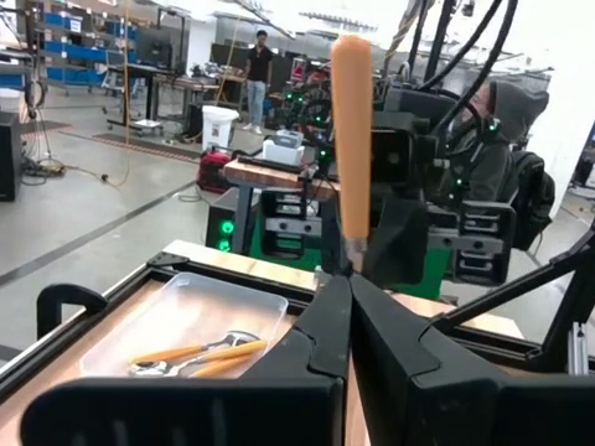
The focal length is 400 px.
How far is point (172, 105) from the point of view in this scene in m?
5.571

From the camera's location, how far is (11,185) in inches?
121.57

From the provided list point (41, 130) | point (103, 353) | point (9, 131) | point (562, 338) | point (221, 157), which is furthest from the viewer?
point (41, 130)

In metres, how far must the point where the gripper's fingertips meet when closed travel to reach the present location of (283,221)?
0.210

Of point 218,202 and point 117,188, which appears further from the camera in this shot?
point 117,188

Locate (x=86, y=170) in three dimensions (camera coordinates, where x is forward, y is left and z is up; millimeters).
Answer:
(4087, 2111, 528)

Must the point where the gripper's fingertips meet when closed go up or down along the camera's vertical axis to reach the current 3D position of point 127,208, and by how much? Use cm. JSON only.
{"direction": "up", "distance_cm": 13.7}

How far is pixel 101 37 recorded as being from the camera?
5079 mm

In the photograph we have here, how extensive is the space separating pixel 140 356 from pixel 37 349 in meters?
0.123

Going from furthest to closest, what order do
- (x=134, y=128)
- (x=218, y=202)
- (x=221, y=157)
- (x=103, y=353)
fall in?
(x=134, y=128) > (x=221, y=157) > (x=218, y=202) > (x=103, y=353)

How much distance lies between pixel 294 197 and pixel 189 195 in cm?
376.8

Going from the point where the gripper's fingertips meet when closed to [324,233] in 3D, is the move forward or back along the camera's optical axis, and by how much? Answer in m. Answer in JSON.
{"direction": "forward", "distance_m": 0.188}

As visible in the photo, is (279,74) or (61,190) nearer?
(61,190)

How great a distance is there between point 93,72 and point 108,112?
533mm

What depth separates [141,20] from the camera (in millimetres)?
5072

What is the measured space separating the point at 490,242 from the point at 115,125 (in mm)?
6059

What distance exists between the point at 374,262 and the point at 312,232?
8.4 cm

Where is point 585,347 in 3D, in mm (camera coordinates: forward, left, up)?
(612, -459, -198)

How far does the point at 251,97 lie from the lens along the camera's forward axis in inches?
198.38

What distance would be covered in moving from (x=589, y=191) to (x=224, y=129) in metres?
4.765

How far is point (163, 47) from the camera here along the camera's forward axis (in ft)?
16.409

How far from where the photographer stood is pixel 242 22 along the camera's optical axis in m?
4.936

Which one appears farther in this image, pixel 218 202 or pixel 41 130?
pixel 41 130

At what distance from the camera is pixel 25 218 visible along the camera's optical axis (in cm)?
288.7

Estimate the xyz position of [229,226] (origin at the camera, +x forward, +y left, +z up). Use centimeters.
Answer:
(230.9, 38.2, -1.8)

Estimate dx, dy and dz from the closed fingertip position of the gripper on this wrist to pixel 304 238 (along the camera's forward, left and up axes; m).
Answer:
(0.208, 0.009, 0.008)

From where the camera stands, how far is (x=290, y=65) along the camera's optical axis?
491.7 centimetres
